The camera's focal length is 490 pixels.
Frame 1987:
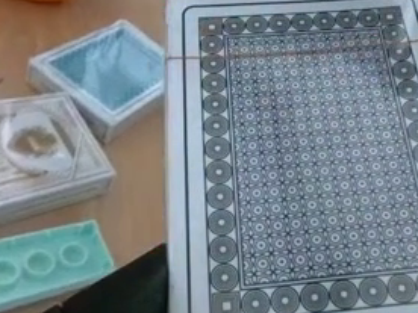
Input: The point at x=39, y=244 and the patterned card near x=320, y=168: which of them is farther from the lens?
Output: the point at x=39, y=244
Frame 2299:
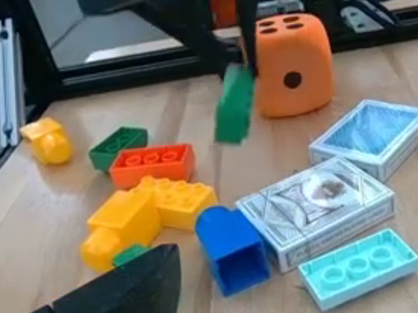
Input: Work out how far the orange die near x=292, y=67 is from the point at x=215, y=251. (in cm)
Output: approx. 21.9 cm
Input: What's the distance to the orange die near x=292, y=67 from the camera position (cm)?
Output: approx. 44.2 cm
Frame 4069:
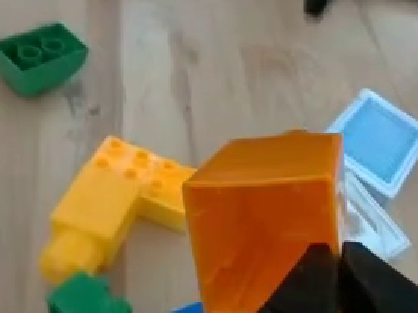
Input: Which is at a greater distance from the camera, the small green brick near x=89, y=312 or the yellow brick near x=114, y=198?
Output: the yellow brick
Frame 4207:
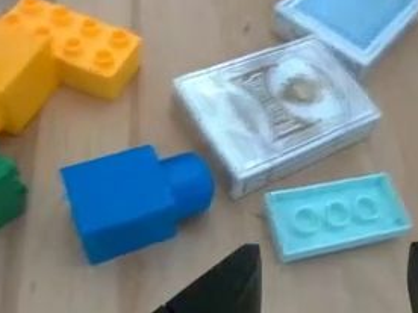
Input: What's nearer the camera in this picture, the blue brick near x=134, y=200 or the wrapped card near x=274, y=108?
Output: the blue brick
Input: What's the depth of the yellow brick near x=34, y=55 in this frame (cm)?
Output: approx. 23.7 cm
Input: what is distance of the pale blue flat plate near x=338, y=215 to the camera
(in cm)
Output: approx. 22.6 cm
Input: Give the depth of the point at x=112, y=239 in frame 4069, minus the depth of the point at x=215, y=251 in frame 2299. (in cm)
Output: -4.0 cm
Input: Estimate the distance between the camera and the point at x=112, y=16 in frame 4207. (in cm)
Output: approx. 29.8 cm
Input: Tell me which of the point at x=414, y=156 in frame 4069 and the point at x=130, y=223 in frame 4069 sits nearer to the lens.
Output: the point at x=130, y=223 in frame 4069
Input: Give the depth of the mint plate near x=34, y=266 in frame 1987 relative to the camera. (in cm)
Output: approx. 24.1 cm
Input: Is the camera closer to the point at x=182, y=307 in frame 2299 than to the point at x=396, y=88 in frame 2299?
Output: yes
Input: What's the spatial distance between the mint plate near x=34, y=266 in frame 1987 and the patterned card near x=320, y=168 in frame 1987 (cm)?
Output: approx. 18.1 cm
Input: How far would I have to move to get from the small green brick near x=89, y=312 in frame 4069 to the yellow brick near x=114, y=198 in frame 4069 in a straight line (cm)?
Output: approx. 6.0 cm
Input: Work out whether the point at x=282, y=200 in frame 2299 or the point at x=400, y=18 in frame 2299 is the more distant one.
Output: the point at x=400, y=18 in frame 2299
